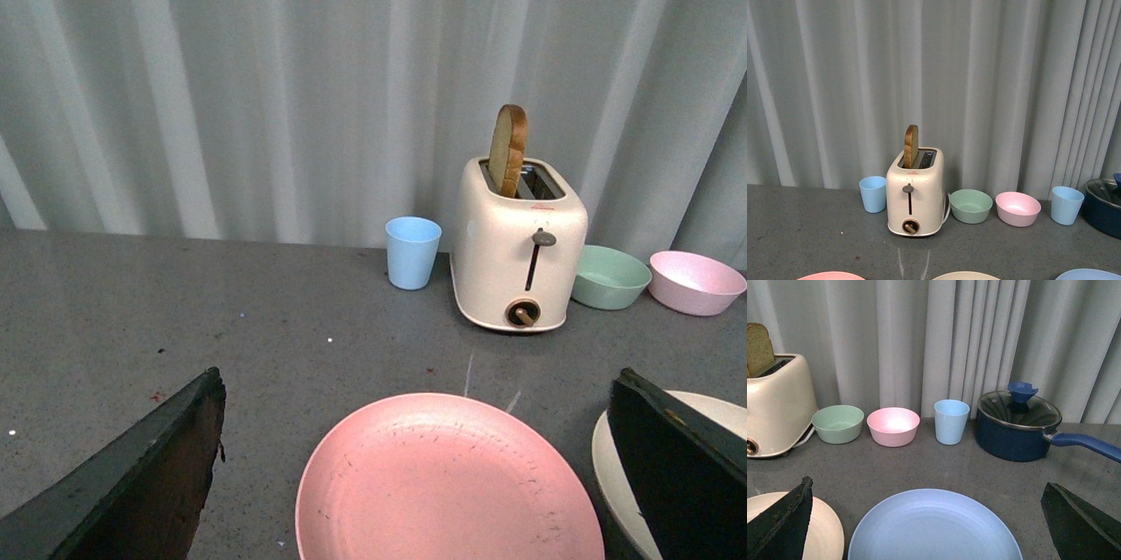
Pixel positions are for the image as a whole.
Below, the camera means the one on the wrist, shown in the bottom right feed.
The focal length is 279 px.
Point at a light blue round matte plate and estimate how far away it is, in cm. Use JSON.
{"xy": [936, 542], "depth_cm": 39.8}
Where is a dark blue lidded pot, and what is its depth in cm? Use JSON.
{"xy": [1017, 428], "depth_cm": 52.3}
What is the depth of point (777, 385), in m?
0.525
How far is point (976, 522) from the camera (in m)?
0.423
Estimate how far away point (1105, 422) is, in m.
0.713
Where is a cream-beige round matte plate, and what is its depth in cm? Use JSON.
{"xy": [826, 540], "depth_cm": 38.7}
